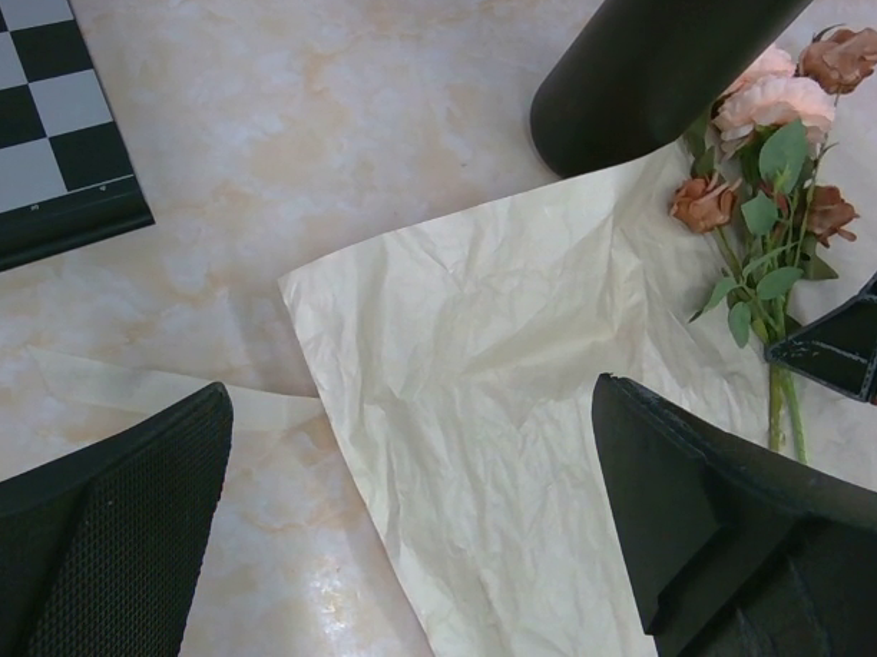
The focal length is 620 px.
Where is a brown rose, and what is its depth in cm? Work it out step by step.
Position in the image: (837, 62)
Edge pixels: (821, 34), (862, 79)
Span in the image = sqrt((862 - 821)**2 + (79 - 34)**2) = 61 px
Actual span ~ 4.2 cm
Distance from the camera = focal length * actual span / span in the image = 620 * 4.2 / 61 = 42.7 cm
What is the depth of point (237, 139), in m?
0.405
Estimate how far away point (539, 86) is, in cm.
46.7
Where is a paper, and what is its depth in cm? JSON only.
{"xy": [466, 319], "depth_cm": 36.0}
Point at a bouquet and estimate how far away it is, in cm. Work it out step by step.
Position in the image: (753, 199)
Edge pixels: (739, 345), (793, 59)
Span in the image = sqrt((793 - 739)**2 + (345 - 59)**2) = 291 px
Actual span ~ 20.7 cm
Distance from the camera = focal length * actual span / span in the image = 620 * 20.7 / 291 = 44.1 cm
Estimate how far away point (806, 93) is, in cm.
42.1
